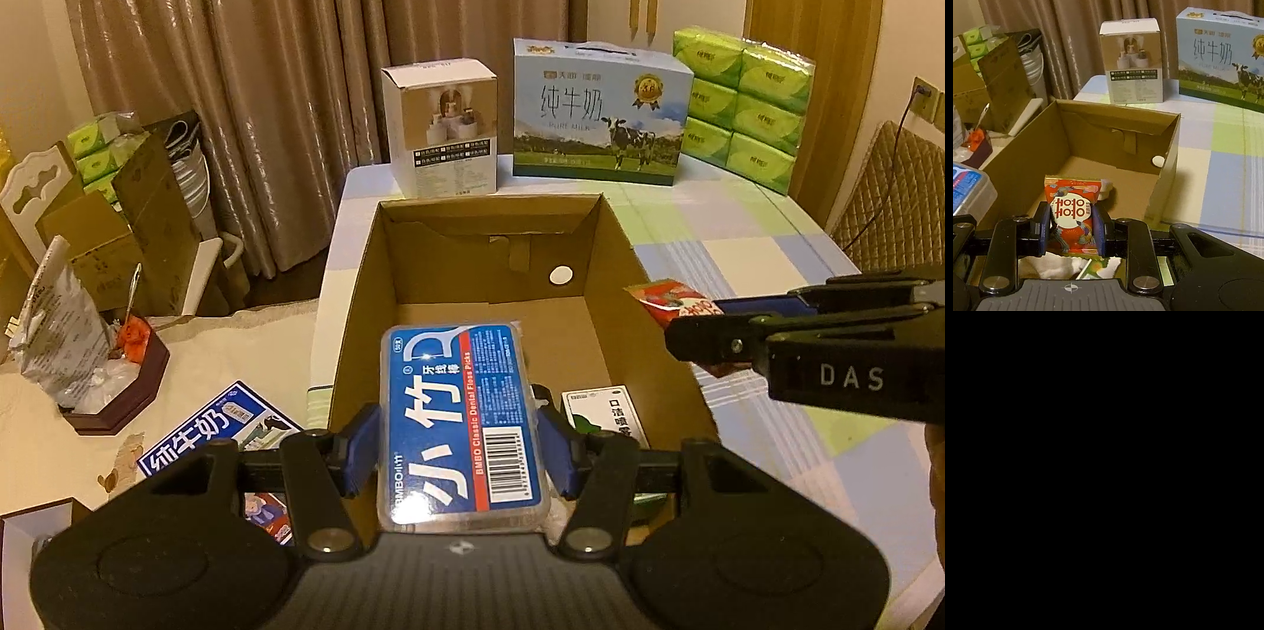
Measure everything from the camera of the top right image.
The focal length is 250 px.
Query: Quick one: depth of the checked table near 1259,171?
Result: 41.5 centimeters.
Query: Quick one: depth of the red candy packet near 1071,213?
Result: 13.3 centimeters.
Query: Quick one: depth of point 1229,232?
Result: 34.3 centimeters.
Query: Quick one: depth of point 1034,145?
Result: 39.6 centimeters.
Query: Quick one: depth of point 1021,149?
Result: 37.1 centimeters.
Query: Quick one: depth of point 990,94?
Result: 103.4 centimeters.
